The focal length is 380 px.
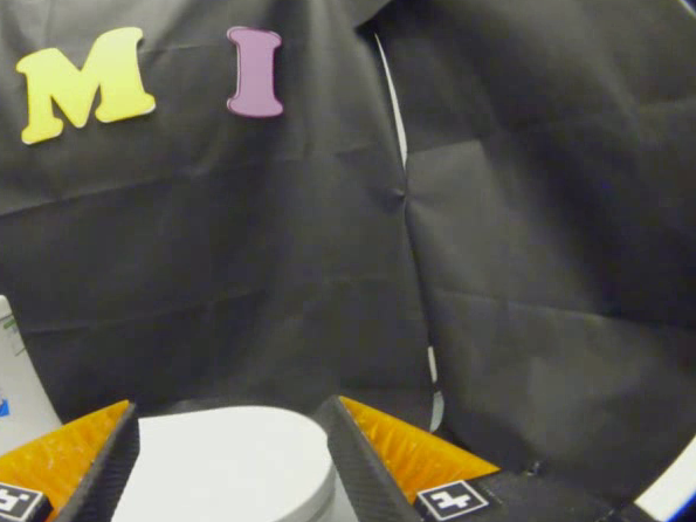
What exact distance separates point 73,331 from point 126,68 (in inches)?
34.97

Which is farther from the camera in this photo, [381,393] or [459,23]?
[381,393]

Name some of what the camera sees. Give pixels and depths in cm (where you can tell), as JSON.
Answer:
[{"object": "black cloth wall", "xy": [205, 254], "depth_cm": 97.5}, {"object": "white toilet lid", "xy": [228, 476]}]

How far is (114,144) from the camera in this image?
0.796 meters

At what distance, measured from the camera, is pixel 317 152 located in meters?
0.997

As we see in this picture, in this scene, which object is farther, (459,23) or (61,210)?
(61,210)

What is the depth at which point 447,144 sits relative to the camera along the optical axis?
0.784 meters

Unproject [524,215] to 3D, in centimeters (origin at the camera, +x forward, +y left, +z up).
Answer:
(64.6, -34.0, 9.2)

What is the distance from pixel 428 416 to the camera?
112.5cm

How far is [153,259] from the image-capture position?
920 millimetres

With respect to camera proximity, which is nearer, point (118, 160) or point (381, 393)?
point (118, 160)

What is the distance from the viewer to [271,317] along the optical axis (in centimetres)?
109.6

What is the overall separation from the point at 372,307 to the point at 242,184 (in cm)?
55.3

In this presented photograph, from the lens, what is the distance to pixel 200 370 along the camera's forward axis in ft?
3.449

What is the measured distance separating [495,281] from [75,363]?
1.166 m

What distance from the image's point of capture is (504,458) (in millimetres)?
724

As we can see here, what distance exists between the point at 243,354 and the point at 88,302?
0.503 metres

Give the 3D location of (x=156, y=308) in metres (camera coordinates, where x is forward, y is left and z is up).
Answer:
(0.956, 0.533, -0.158)
